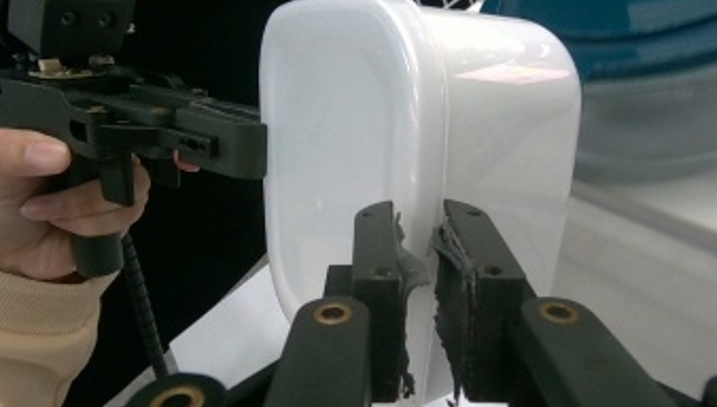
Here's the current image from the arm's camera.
Operator: Measure how much further back the spot at (628,302) is relative to the spot at (187,143). [centimetres] Return JSON.
Robot: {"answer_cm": 15.6}
Operator: Ranking the spot at (336,68) and the container at (397,109) by distance from the camera, which comes out farther? Return JSON.
Robot: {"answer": "spot at (336,68)"}
Operator: Less than 35 centimeters between the lens and the spot at (308,145)? Return JSON.
Robot: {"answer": true}
Operator: Is the spot at (223,242) nearer to the point the photo was taken from than the spot at (529,168)? Return JSON.
Robot: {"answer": false}
Operator: How far back from the lens is the spot at (446,206)? [centimetres] Return JSON.
Robot: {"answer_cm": 11.3}
Operator: how far apart the spot at (628,302) and the container at (397,109)
[centimetres] Return JSON.
Robot: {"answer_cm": 32.3}
